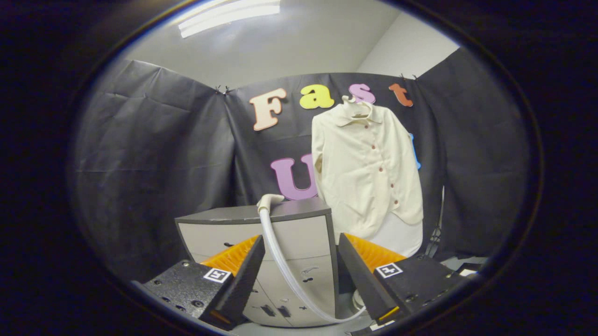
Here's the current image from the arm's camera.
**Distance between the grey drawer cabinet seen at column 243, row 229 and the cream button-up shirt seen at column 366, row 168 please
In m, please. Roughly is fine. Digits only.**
0.46

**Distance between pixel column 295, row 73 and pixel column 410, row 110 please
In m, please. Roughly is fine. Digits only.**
1.86

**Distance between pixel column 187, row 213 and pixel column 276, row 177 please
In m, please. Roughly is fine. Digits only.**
0.57

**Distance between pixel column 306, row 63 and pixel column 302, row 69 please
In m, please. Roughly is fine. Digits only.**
0.23

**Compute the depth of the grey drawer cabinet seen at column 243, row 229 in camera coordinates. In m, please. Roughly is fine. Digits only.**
0.36

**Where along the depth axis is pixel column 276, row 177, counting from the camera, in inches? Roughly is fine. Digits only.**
36

